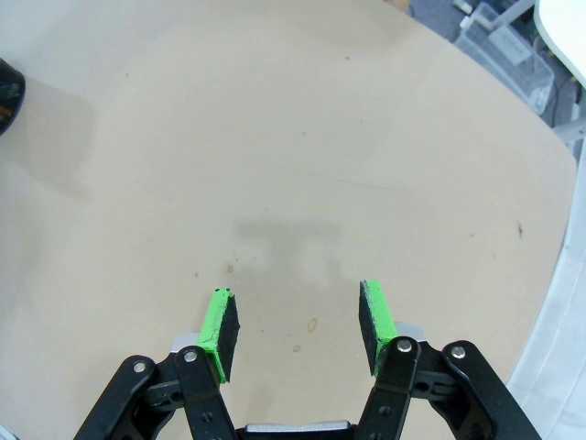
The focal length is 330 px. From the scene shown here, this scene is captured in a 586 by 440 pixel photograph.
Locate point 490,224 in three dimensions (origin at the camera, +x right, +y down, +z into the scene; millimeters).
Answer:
(186, -2, 277)

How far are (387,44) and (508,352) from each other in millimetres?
329

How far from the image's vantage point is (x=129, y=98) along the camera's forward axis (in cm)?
24.5

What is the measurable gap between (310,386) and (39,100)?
359 millimetres

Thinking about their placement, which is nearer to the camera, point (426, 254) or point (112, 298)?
point (112, 298)

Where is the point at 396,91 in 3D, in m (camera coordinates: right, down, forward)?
(0.092, -0.121, 0.272)

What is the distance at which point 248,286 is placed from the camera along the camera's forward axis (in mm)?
249

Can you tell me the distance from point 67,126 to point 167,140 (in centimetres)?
10.2

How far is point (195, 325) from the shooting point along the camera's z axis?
24.3cm

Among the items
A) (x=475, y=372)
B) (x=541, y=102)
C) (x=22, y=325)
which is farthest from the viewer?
(x=541, y=102)

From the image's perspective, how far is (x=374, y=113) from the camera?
0.268 m

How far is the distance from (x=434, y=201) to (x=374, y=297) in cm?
17.5

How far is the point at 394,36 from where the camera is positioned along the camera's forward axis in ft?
0.905

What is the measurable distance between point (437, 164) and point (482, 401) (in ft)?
0.780

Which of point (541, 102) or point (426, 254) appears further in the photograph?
point (541, 102)

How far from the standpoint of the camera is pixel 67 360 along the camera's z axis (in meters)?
0.227

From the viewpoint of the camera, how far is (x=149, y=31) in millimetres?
250

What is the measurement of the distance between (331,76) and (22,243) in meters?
0.314

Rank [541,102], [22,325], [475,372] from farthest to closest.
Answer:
[541,102]
[22,325]
[475,372]

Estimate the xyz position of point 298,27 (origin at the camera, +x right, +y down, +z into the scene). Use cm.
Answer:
(0.4, -18.1, 26.5)

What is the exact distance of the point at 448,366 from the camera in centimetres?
8.9

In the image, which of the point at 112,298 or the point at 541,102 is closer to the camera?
the point at 112,298

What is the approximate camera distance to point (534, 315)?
281 mm
